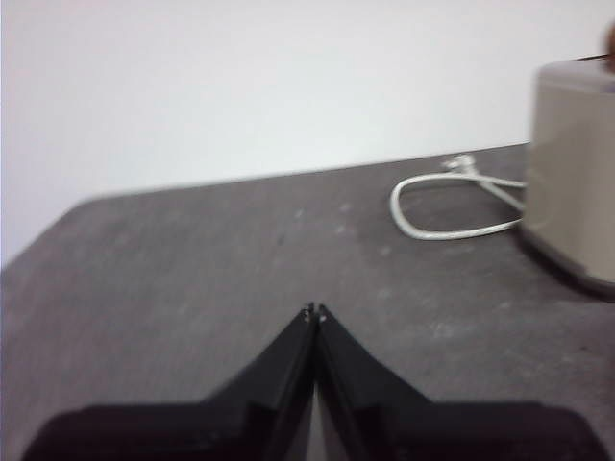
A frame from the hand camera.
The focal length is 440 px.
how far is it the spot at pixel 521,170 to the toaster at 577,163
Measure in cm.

Approx. 35.4 cm

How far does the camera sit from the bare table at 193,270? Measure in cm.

Approx. 48.9 cm

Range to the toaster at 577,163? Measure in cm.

Approx. 34.9 cm

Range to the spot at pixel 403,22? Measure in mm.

Approx. 712 mm

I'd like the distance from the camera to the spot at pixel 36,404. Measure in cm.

Approx. 32.3 cm

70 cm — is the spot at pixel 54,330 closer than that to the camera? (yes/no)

Yes

